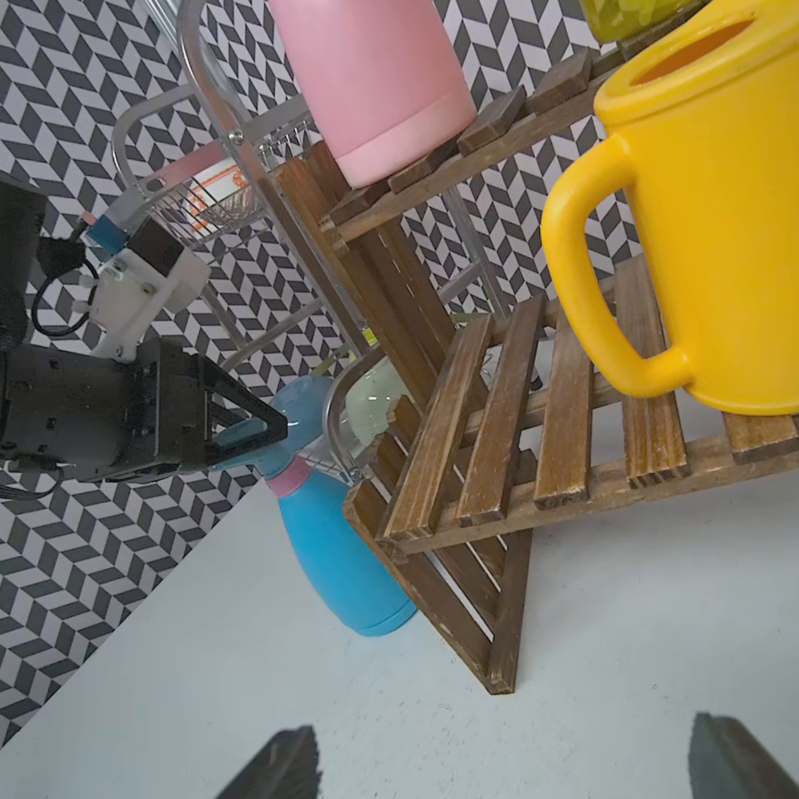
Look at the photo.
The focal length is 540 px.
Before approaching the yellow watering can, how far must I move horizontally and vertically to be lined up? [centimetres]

right by 8.0, then up by 9.3

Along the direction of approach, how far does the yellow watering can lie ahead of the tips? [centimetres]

10.3

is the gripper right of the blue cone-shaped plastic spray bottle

Yes.

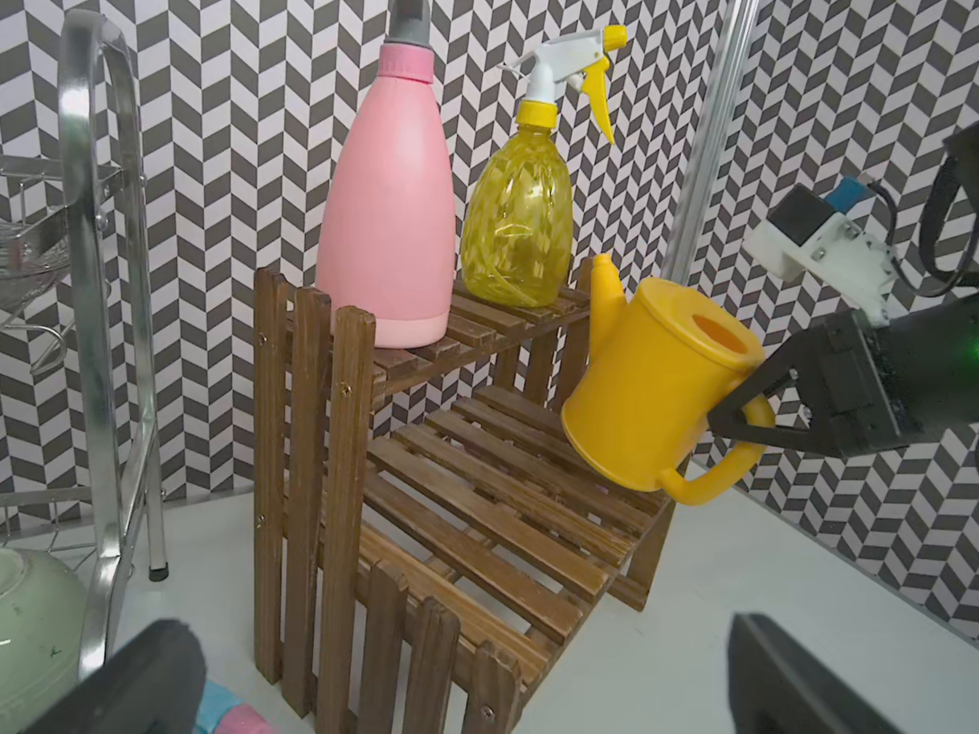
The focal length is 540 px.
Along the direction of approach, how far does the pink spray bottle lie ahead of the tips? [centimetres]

21.1

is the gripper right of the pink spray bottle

Yes.

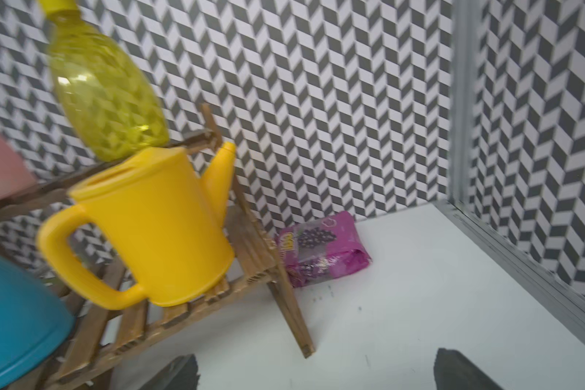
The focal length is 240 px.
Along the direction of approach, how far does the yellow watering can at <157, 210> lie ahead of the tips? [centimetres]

11.7

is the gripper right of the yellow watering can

Yes.

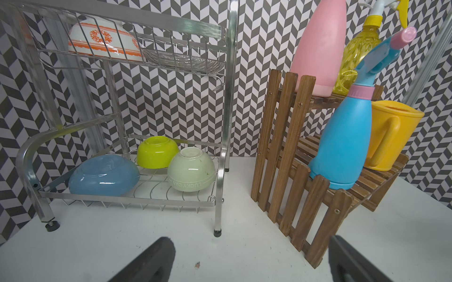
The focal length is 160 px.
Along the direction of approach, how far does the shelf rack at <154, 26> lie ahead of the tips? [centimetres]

15.6

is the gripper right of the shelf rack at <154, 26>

Yes.

